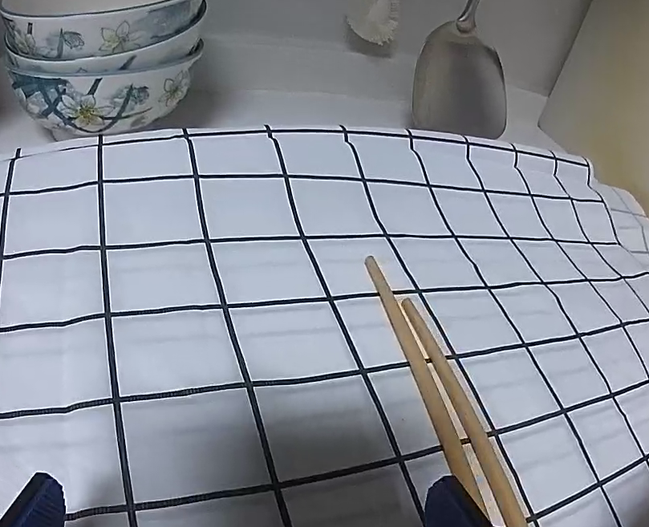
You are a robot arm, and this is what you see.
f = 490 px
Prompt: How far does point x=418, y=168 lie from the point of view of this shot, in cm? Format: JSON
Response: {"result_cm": 30.3}

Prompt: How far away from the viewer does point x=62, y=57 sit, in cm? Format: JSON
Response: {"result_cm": 20.4}

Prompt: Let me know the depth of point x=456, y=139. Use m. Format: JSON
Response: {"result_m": 0.331}

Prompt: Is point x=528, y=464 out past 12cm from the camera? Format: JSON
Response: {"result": true}

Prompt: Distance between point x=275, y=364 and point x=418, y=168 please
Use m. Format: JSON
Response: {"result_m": 0.175}

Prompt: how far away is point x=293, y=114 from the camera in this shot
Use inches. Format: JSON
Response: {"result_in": 14.2}

